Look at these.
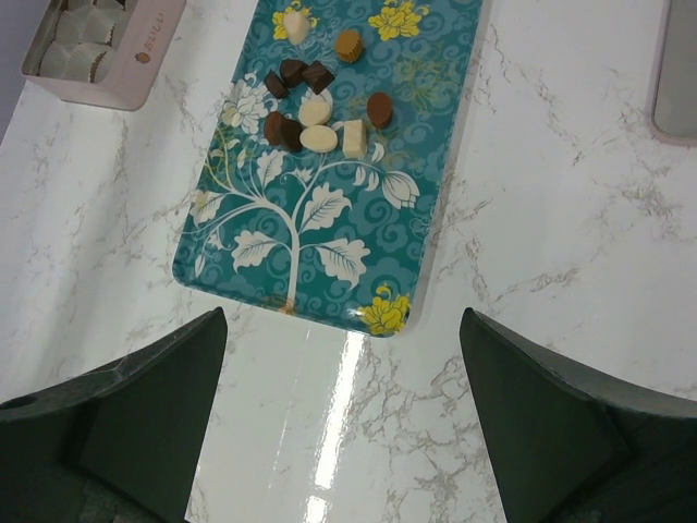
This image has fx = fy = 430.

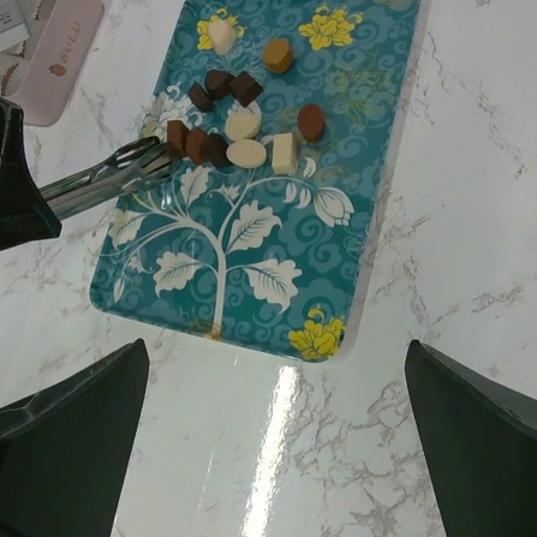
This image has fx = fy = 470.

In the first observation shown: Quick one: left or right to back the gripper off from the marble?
left
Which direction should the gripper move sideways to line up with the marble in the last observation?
right
